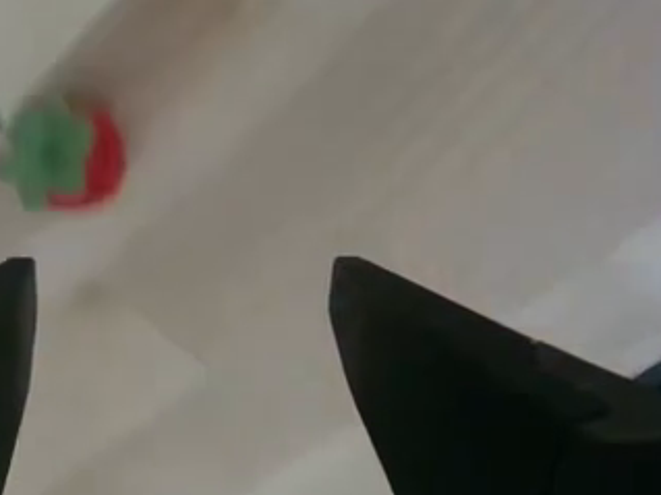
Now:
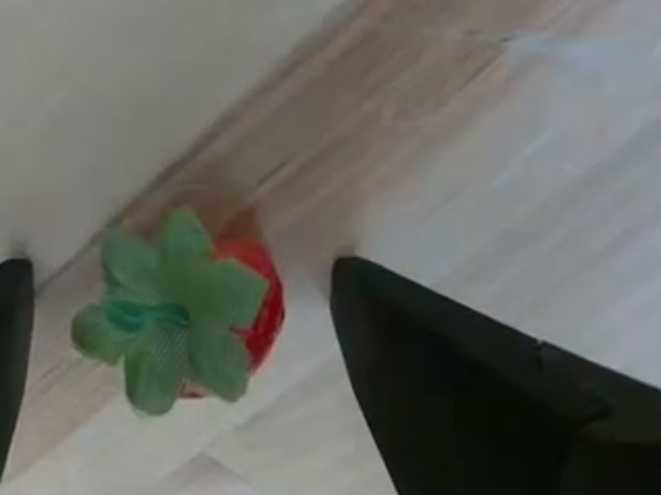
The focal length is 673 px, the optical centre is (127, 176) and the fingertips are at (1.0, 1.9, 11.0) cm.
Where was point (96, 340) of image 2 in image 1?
[4, 173]
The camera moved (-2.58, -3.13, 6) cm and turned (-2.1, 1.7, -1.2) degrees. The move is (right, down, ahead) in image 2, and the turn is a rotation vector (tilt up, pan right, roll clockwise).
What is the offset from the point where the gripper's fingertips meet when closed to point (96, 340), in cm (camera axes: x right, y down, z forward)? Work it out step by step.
Match in image 1: (4, 173)
Lens distortion: small
Corrected for the turn = (4, 173) rotated by (2.1, -1.7, 1.2) degrees = (-17, 145)
Parallax in y = 145 - 340 = -195 px
Pixels from centre = 145 - 176 = -31 px
Depth = (focal length * move down - pixels from centre * move ahead) / parallax = (673 * (-3.13) - (-31) * 6) / (-195) = (-2106.49 - (-186)) / (-195) = -1920.49 / (-195) = 9.8 cm
Right of the camera = (x - centre x) * depth / focal length = (96 - 127) * 9.8 / 673 = -0.5 cm
Down from the camera = (y - centre y) * depth / focal length = (340 - 176) * 9.8 / 673 = 2.4 cm
From the fingertips = (right, down, depth) - fingertips = (-0.5, 2.4, 9.8) - (1.0, 1.9, 11.0) = (-1.5, 0.5, -1.2) cm
Between the fingers? yes
